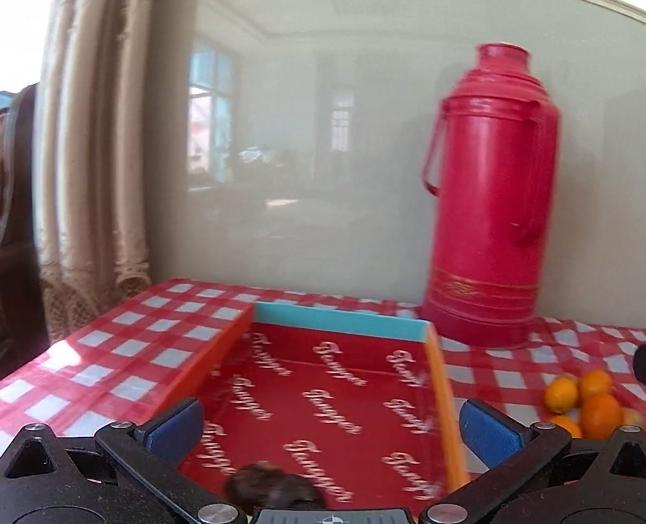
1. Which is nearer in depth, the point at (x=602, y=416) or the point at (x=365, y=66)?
The point at (x=602, y=416).
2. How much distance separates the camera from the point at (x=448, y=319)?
44.2 cm.
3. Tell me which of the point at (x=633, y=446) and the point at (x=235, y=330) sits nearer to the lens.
The point at (x=633, y=446).
